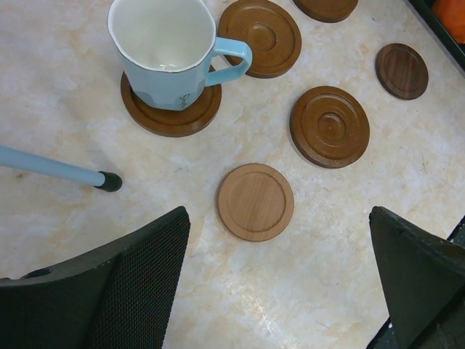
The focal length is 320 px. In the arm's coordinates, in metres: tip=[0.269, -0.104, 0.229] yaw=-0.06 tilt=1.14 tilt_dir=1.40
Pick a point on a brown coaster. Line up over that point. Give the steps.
Brown coaster: pixel (330, 126)
Spot straight below the gripper: (232, 238)
Error right in the picture ≈ 0.121 m
Error up in the picture ≈ 0.144 m
Picture right, in the arm's axes = (cos(yaw), sin(yaw)) = (cos(-0.06), sin(-0.06)) = (0.998, -0.060)
Picture up, in the arm's axes = (-sin(yaw), cos(yaw)) = (0.060, 0.998)
Move = error right × picture right + error up × picture up = 0.121 × (0.998, -0.060) + 0.144 × (0.060, 0.998) = (0.129, 0.136) m
Target = tip + move = (0.269, -0.104) + (0.129, 0.136) = (0.398, 0.032) m
Distance to move = √(0.129² + 0.136²) = 0.187 m
Already lined up (within 0.02 m)? 0.187 ≥ 0.02, so no
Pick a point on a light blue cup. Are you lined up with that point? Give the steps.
Light blue cup: pixel (161, 29)
Spot straight below the gripper: (232, 238)
Error right in the picture ≈ -0.086 m
Error up in the picture ≈ 0.191 m
Picture right, in the arm's axes = (cos(yaw), sin(yaw)) = (cos(-0.06), sin(-0.06)) = (0.998, -0.060)
Picture up, in the arm's axes = (-sin(yaw), cos(yaw)) = (0.060, 0.998)
Move = error right × picture right + error up × picture up = -0.086 × (0.998, -0.060) + 0.191 × (0.060, 0.998) = (-0.074, 0.196) m
Target = tip + move = (0.269, -0.104) + (-0.074, 0.196) = (0.195, 0.092) m
Distance to move = √((-0.074)² + 0.196²) = 0.210 m
Lined up (within 0.02 m)? 0.210 ≥ 0.02, so no
